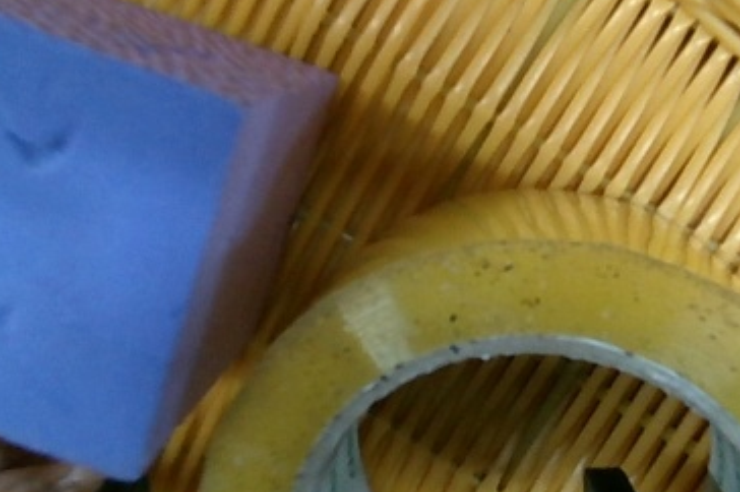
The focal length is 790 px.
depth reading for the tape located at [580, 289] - 11.2 centimeters
